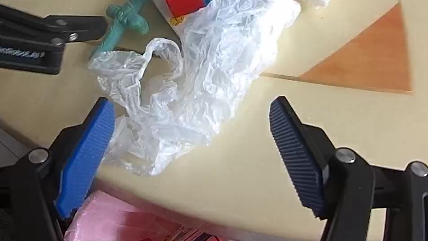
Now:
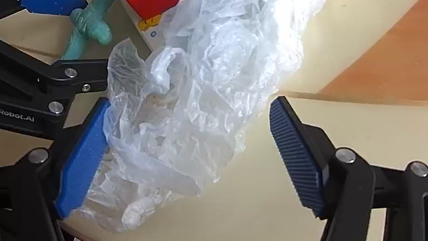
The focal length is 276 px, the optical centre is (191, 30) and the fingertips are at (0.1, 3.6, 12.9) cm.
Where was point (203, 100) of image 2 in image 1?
[215, 77]
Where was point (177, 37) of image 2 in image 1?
[195, 34]
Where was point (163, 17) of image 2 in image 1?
[186, 18]
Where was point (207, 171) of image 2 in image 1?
[212, 126]
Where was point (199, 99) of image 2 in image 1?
[212, 76]
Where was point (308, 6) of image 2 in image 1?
[283, 21]
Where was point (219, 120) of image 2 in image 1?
[224, 91]
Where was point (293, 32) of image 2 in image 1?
[271, 37]
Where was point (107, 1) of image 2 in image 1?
[144, 1]
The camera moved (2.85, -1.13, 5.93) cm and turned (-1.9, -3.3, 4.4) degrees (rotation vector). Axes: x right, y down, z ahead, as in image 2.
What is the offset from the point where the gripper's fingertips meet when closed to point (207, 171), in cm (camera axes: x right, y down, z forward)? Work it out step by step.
Match in image 1: (212, 126)
Lens distortion: too large to triangulate
Depth by eye: about 11.2 cm
Right of the camera: about 0.7 cm
Down from the camera: about 6.3 cm
From the fingertips = (right, down, depth) - fingertips = (0.7, 6.3, 11.2) - (0.1, 3.6, 12.9) = (0.6, 2.7, -1.7) cm
If I closed now, would that point be between the fingertips? no
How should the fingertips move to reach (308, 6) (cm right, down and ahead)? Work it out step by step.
Match in image 1: (283, 21)
Lens distortion: small
Without the rotation = (283, 21) rotated by (1.9, 3.3, -4.4) degrees = (300, 4)
Disparity in x = 300 - 308 = -8 px, too small to triangulate
Depth by eye: about 13.2 cm
Right of the camera: about 6.0 cm
Down from the camera: about -1.2 cm
From the fingertips = (right, down, depth) - fingertips = (6.0, -1.2, 13.2) - (0.1, 3.6, 12.9) = (5.9, -4.8, 0.3) cm
If I closed now, would that point be between the fingertips? no
